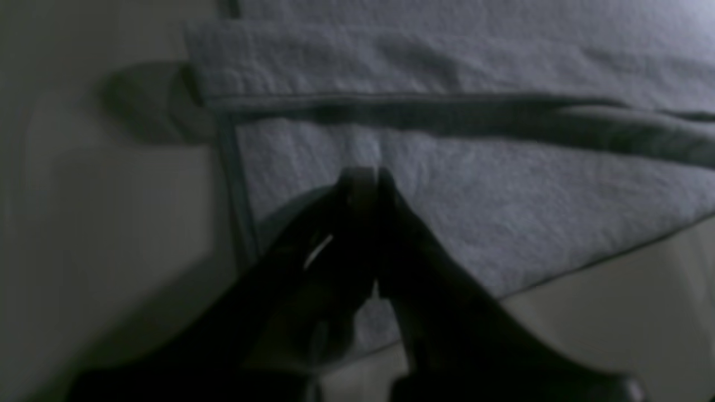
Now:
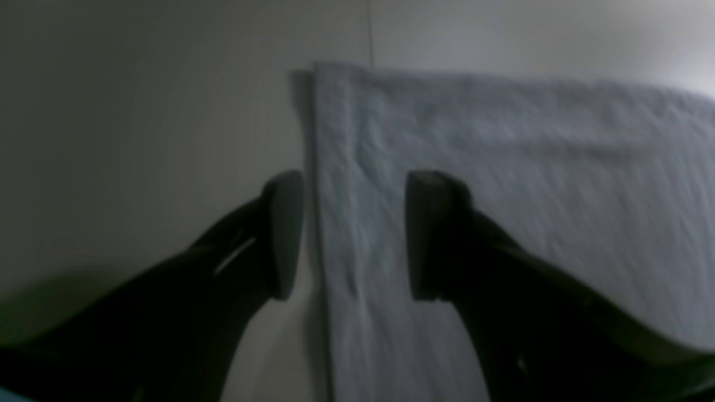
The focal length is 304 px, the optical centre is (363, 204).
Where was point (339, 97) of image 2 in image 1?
out of view
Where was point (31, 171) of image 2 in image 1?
out of view
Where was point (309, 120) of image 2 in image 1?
out of view
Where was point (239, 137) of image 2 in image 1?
out of view
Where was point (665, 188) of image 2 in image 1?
out of view
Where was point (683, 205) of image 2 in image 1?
out of view
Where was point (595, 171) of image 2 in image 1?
out of view
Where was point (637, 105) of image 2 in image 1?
out of view
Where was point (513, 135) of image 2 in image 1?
out of view
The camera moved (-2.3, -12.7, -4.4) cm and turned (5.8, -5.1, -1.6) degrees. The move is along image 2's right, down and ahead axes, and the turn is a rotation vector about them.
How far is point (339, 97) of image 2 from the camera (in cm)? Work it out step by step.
Same point in image 1: out of view, so can't triangulate
Depth by eye ~ 19.1 cm
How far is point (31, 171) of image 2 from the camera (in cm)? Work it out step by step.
Same point in image 1: out of view, so can't triangulate
Depth by eye ~ 15.3 cm
